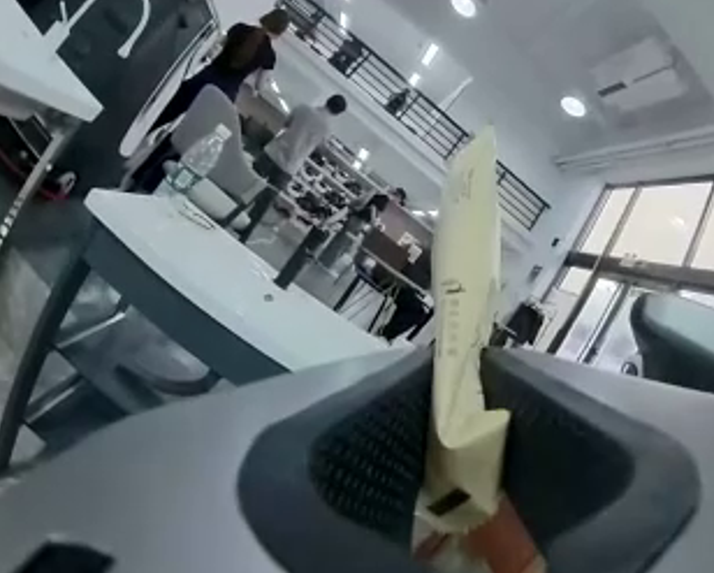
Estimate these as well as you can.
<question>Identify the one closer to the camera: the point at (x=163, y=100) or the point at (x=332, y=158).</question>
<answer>The point at (x=163, y=100)</answer>
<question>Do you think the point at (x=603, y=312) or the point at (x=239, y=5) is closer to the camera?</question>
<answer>The point at (x=239, y=5)</answer>
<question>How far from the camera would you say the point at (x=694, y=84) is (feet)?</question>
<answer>Roughly 9.4 ft</answer>
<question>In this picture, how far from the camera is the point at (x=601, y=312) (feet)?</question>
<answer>Roughly 15.7 ft</answer>
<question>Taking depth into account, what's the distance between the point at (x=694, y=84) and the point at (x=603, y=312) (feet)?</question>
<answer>Roughly 12.7 ft</answer>
